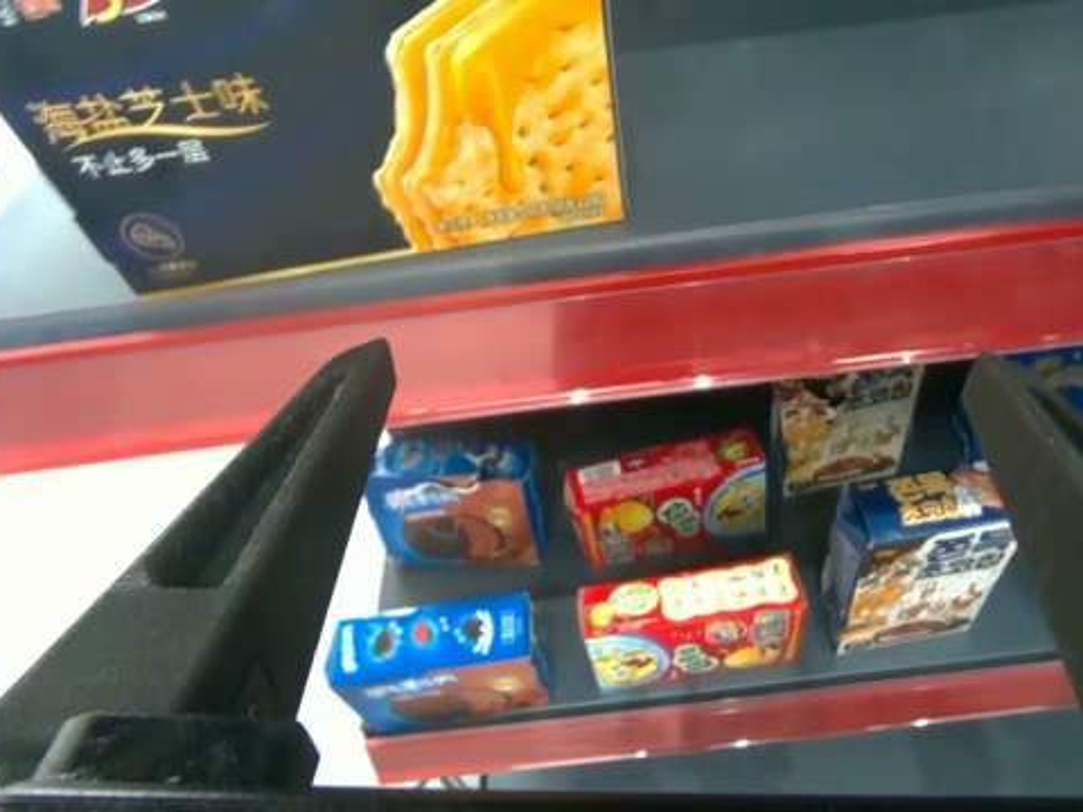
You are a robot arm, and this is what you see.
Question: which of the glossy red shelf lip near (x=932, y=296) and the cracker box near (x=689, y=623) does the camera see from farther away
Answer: The cracker box is farther.

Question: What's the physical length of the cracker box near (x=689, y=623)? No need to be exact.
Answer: Looks like 14 cm.

